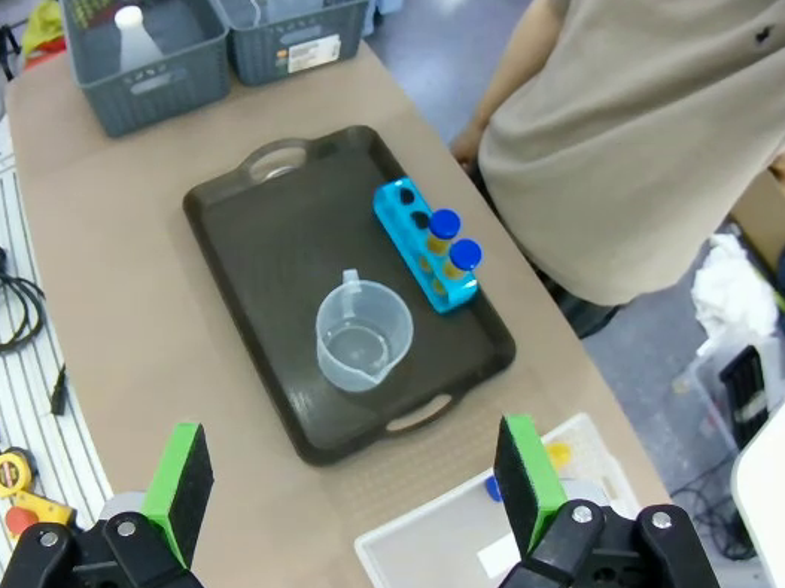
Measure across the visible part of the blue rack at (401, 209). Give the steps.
Real size ≈ 17.3 cm
Opposite edges: (387, 185), (462, 304)
Size in pixels = √((462 - 387)² + (304 - 185)²) = 141 px
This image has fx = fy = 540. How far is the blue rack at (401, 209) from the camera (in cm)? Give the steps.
Distance = focal length × real size / size in pixels = 540 × 17.3 / 141 = 66.3 cm
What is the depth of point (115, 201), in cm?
70.0
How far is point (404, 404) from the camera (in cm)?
61.0
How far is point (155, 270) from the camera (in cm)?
66.2
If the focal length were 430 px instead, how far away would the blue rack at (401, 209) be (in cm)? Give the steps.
Distance = focal length × real size / size in pixels = 430 × 17.3 / 141 = 52.8 cm
